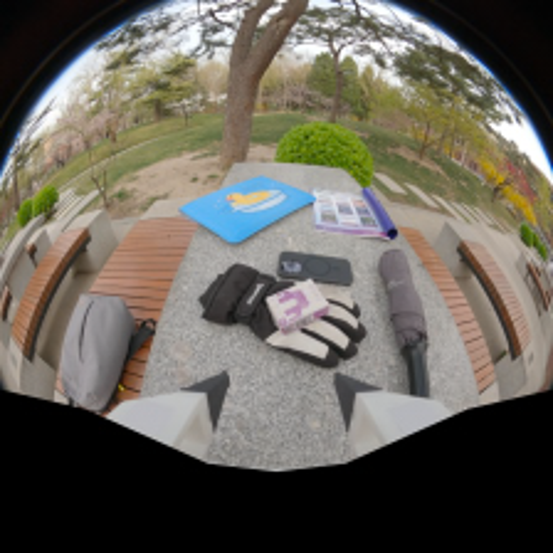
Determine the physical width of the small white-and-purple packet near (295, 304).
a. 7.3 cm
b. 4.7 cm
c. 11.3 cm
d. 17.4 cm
a.
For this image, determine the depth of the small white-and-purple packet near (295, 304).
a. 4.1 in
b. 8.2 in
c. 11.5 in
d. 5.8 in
c.
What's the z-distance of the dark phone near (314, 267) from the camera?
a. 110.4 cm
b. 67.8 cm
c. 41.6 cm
c.
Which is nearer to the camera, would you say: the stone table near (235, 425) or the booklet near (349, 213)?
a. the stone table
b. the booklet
a.
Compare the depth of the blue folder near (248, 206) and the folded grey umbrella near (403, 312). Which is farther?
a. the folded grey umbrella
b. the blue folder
b.
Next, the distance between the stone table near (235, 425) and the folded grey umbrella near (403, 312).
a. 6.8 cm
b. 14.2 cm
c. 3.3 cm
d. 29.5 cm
d.
